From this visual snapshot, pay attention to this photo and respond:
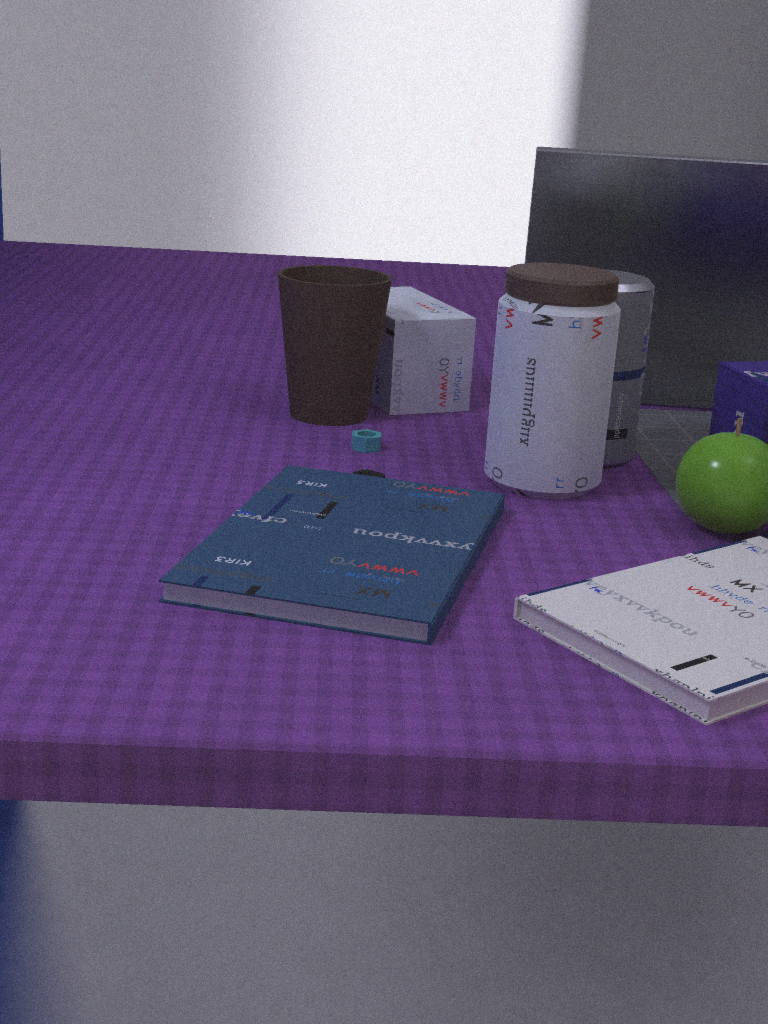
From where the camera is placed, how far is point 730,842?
1.81 meters

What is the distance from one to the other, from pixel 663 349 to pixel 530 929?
2.800 feet

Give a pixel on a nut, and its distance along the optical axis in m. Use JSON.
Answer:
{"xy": [366, 441], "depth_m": 0.888}

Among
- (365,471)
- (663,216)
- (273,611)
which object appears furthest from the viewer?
(663,216)

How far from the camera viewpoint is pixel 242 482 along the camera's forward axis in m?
0.82

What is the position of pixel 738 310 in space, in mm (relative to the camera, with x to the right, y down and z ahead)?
(263, -150, 1000)

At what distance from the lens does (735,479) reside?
0.75 m

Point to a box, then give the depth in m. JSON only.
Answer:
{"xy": [423, 356], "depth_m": 0.974}

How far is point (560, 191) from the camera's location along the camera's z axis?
3.151 feet

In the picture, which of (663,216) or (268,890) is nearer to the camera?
(663,216)

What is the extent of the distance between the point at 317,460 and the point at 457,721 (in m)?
0.35

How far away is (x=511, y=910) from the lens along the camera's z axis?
5.376 feet

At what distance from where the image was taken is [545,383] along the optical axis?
793 millimetres

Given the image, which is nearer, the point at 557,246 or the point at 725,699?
the point at 725,699

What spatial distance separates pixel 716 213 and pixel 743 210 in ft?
0.06

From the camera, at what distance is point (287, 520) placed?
28.67 inches

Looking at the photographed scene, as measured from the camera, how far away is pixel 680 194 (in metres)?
0.96

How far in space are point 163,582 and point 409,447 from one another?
0.999 feet

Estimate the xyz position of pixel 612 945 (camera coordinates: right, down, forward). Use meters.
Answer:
(0.269, 0.510, 1.586)
